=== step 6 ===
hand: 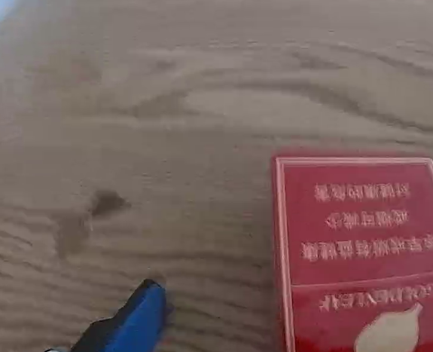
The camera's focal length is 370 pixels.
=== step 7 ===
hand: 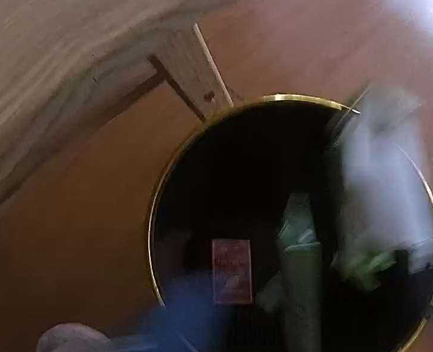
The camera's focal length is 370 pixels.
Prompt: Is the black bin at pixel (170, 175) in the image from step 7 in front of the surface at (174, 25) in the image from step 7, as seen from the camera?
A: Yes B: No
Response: B

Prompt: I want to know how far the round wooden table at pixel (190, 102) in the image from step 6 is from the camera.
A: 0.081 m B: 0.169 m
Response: B

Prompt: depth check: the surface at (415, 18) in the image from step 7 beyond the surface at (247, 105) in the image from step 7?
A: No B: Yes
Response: B

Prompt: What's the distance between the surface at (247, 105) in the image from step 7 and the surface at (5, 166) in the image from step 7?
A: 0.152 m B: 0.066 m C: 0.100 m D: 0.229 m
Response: D

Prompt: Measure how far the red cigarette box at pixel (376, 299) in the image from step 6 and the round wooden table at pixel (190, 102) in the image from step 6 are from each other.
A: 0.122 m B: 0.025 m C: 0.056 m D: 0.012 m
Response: A

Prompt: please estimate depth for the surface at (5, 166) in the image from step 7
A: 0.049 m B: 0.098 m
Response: B

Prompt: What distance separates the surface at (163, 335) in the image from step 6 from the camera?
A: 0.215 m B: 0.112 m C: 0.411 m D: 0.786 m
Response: B

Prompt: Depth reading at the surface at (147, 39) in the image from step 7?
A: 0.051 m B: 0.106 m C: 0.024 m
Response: B

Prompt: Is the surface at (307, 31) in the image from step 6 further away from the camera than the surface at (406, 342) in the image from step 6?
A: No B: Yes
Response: B

